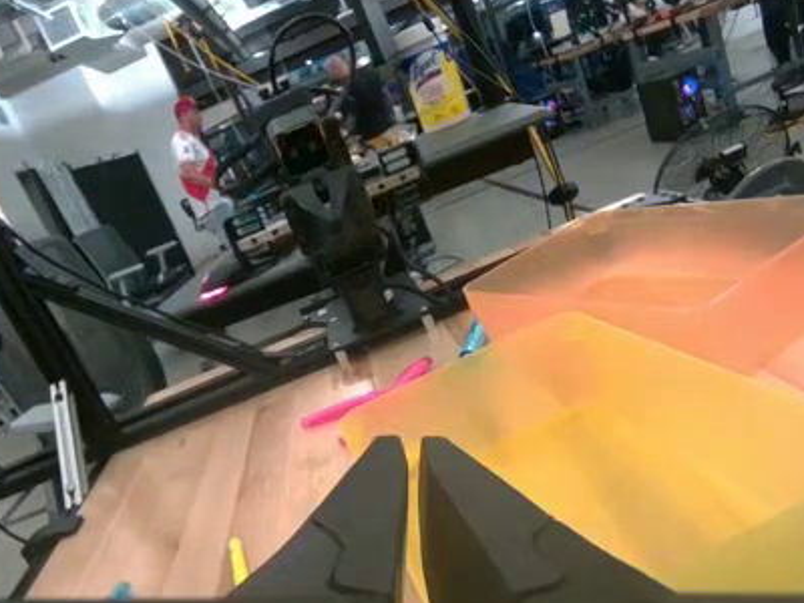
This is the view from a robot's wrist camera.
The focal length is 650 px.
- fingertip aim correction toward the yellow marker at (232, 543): left by 0.100 metres; down by 0.247 metres
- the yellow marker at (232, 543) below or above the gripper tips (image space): below
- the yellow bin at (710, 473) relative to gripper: right by 0.187 metres; down by 0.131 metres; forward by 0.215 metres
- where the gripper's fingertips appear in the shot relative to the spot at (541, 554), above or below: above
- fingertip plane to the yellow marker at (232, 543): 0.308 metres
